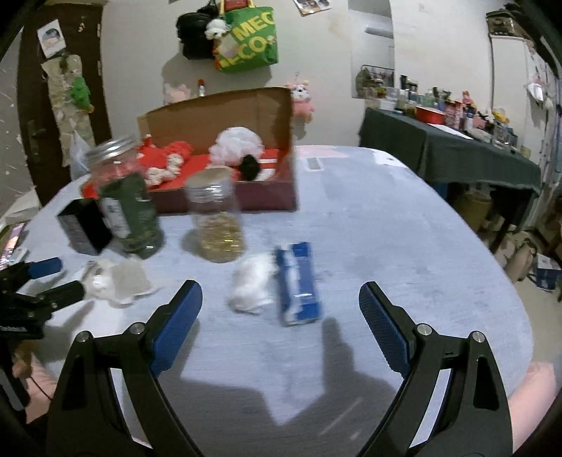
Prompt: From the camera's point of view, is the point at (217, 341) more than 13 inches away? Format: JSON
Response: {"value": false}

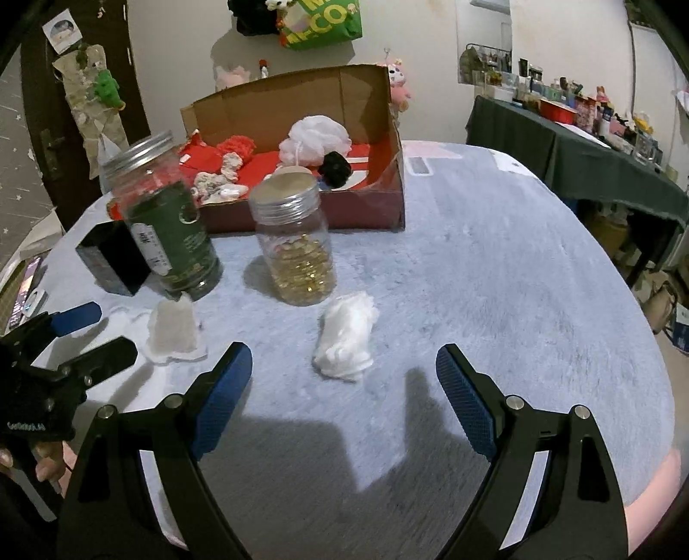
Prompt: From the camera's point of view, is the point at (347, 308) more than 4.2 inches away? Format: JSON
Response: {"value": true}

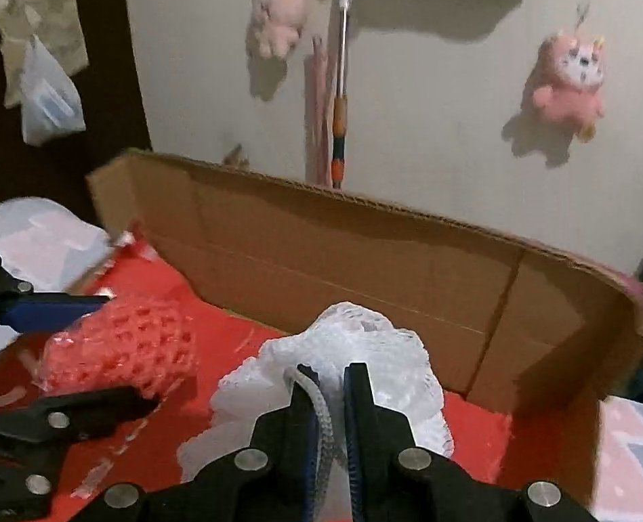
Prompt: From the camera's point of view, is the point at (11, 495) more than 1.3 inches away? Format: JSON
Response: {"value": true}

